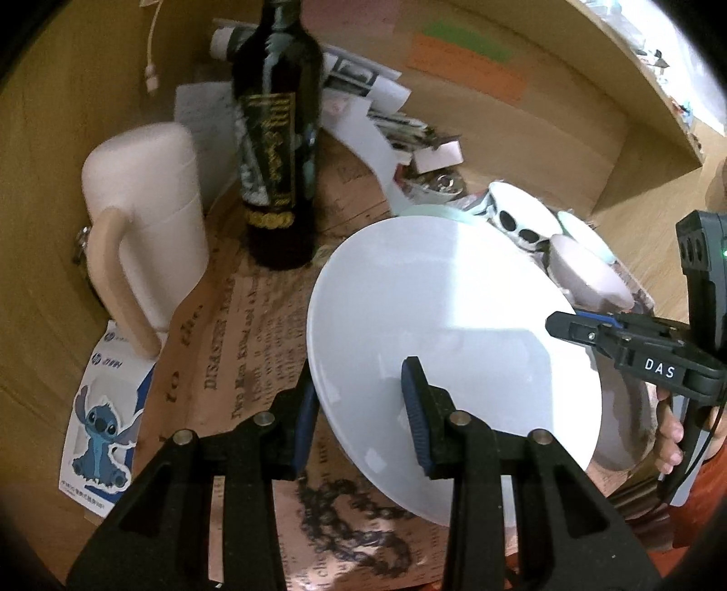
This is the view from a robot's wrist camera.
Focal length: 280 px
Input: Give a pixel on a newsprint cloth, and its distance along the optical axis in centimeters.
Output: (237, 363), 18.5 centimetres
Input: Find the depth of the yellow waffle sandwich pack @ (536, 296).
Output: not visible
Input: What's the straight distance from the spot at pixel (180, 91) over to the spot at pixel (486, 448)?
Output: 29.7 centimetres
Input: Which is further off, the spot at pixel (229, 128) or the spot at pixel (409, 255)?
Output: the spot at pixel (229, 128)
